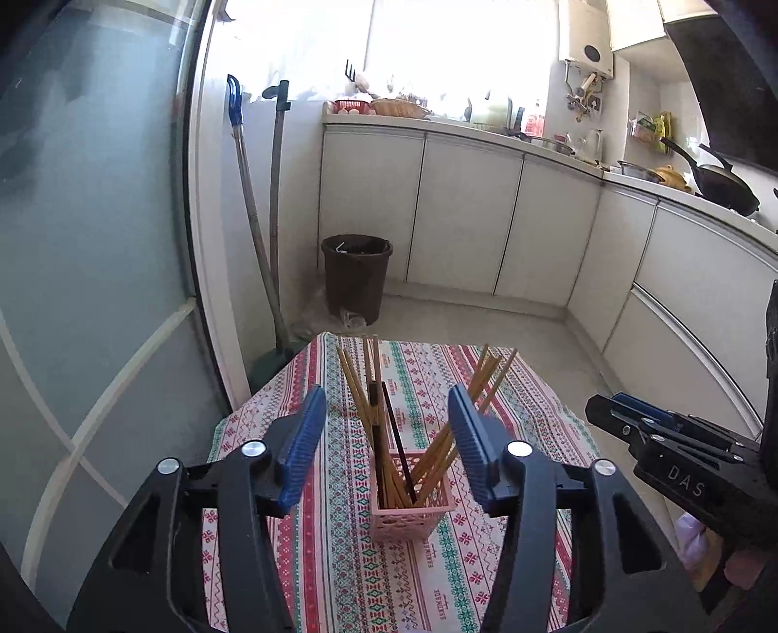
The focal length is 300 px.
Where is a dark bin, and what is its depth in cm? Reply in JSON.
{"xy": [355, 260], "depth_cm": 96.7}
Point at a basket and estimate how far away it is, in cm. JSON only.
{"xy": [384, 106], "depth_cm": 101.7}
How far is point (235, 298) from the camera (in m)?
0.603
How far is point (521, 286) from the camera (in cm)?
126.6
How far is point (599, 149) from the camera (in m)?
1.186
